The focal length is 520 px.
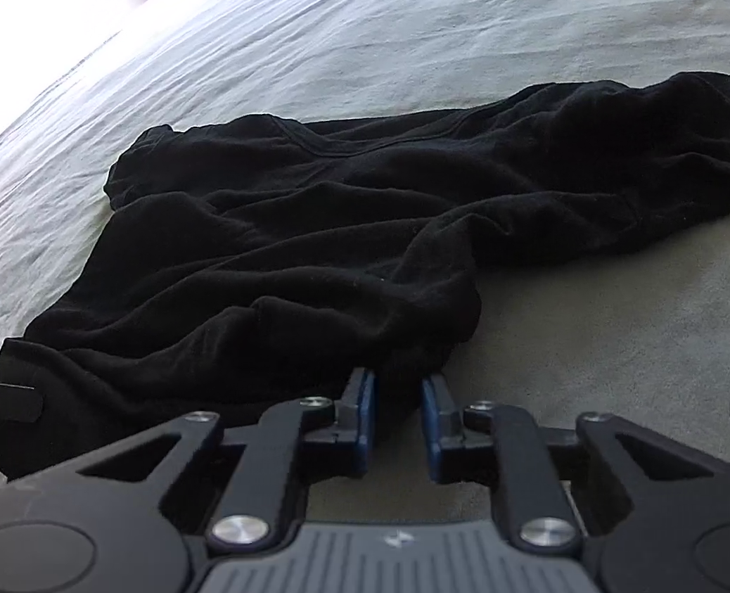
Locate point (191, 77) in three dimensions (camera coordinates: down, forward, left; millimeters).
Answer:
(-259, 567, 212)

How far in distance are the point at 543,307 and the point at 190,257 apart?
16.5 cm

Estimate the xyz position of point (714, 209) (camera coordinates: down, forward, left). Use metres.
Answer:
(-0.032, 0.173, -0.139)

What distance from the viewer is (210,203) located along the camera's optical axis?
0.273 meters

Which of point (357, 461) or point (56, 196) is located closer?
point (357, 461)

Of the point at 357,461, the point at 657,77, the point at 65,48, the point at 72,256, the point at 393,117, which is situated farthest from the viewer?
the point at 65,48

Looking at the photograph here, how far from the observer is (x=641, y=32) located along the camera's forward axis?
285 millimetres

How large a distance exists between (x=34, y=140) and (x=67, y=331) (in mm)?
764

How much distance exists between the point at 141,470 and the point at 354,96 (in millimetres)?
341

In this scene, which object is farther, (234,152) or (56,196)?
(56,196)

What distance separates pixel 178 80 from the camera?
58.0cm

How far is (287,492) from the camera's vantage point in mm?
69

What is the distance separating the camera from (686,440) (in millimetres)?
134

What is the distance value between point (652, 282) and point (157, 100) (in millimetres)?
574

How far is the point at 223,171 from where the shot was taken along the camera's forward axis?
0.335 m

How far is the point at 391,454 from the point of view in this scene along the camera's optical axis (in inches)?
6.74

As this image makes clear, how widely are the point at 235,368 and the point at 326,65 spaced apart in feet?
1.094

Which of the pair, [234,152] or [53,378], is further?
[234,152]

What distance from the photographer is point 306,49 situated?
0.476 metres

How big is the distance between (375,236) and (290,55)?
35.8 centimetres

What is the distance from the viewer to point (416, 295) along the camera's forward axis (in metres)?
0.157

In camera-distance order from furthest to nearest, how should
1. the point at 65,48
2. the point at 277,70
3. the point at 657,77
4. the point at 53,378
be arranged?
the point at 65,48
the point at 277,70
the point at 657,77
the point at 53,378

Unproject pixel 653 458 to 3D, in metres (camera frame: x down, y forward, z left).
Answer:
(0.027, 0.073, -0.046)
